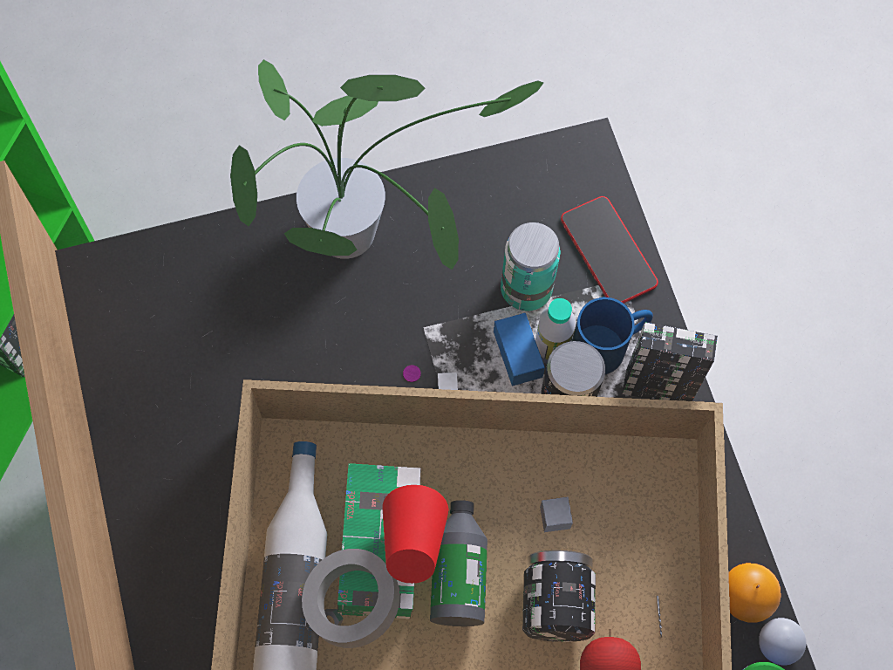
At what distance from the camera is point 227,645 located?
1572 mm

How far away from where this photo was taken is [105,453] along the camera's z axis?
175.3 centimetres

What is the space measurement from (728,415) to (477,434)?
1.059m

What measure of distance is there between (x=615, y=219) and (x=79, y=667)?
93.7 cm

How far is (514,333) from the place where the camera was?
5.840 ft

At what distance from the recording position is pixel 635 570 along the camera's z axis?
1.700 meters

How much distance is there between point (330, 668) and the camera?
5.410 ft

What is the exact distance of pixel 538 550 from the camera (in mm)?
1708

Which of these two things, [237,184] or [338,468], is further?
[338,468]

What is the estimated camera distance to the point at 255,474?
173.2 centimetres

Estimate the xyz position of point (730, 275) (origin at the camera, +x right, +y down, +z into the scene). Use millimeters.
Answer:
(598, -126, 2802)

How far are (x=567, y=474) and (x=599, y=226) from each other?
0.365 metres

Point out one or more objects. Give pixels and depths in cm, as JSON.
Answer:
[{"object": "bottle", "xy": [460, 570], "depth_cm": 162.9}, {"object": "cube", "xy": [555, 514], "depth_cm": 169.1}]

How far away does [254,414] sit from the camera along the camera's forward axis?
169.9 centimetres

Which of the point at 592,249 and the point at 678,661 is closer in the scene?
the point at 678,661

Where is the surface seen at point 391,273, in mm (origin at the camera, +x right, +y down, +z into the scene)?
(-76, -86, 1856)

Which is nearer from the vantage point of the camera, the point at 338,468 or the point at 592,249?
the point at 338,468

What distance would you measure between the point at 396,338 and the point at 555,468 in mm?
280
